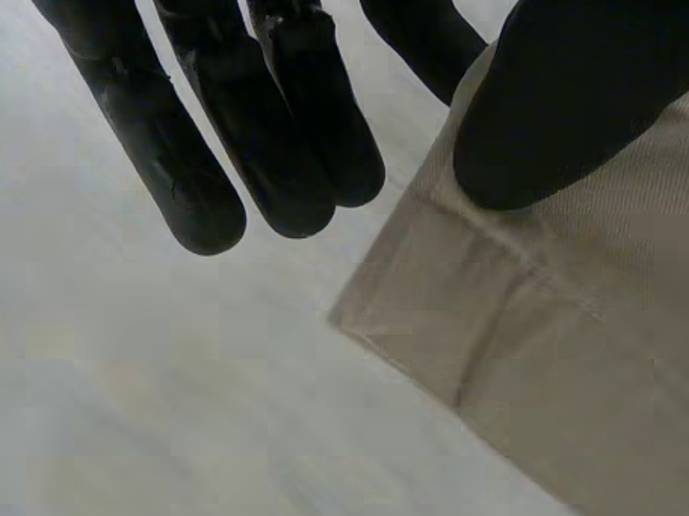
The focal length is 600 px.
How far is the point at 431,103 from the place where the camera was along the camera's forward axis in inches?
22.49

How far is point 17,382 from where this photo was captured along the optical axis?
51.1 cm

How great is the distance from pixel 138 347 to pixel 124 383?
0.105ft

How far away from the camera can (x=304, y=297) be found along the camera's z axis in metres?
0.532

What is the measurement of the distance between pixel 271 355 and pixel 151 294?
11.8cm

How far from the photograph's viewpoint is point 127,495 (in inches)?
19.57

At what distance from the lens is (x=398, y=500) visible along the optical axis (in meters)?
0.502

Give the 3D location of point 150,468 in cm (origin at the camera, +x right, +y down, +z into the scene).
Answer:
(-16.1, 17.5, 50.2)

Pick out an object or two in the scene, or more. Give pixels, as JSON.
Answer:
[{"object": "garment", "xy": [665, 373]}]

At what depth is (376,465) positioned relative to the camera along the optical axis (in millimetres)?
507

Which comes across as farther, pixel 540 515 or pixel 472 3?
pixel 472 3

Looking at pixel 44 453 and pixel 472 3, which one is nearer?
pixel 44 453

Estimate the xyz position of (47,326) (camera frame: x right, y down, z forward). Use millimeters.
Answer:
(-256, 59, 520)

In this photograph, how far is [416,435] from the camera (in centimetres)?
51.2

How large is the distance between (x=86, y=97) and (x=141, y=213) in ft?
0.417

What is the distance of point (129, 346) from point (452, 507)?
1.013 ft

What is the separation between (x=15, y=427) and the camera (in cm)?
50.4
